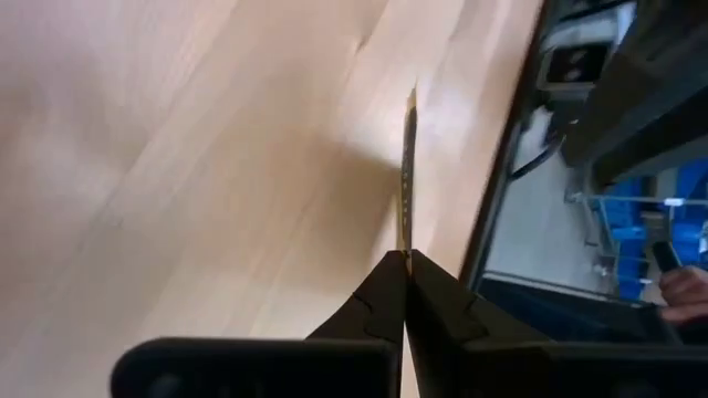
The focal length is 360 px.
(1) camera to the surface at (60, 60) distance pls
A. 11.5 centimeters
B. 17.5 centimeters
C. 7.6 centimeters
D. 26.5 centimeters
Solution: C.
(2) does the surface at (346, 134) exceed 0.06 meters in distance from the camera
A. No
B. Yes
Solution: B.
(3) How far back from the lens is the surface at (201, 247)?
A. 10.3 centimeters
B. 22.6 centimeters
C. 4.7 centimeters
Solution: A.
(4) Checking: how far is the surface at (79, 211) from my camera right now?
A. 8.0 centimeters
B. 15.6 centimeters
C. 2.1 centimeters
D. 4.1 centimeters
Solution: A.
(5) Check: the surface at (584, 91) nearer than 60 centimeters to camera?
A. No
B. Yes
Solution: B.
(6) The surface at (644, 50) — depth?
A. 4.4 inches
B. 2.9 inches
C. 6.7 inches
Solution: A.
